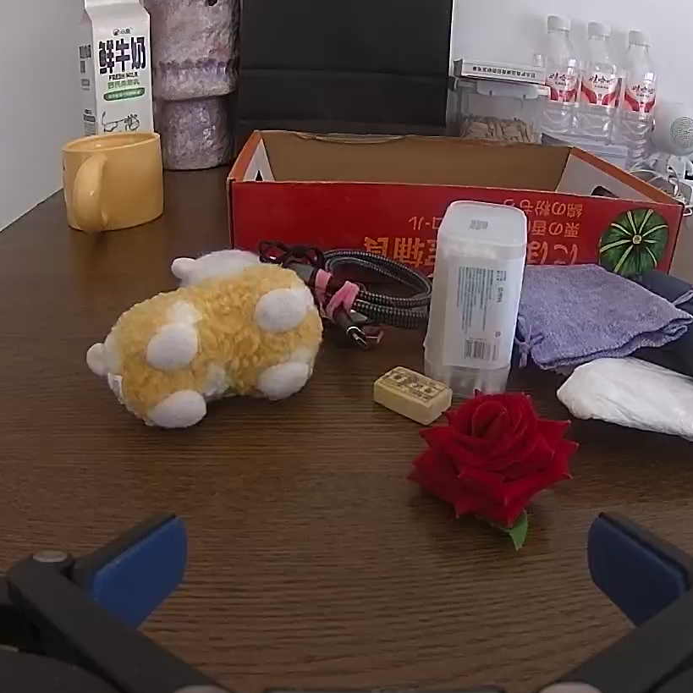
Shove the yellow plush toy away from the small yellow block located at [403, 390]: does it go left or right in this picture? Left
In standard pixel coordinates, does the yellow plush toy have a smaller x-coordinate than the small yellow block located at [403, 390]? Yes
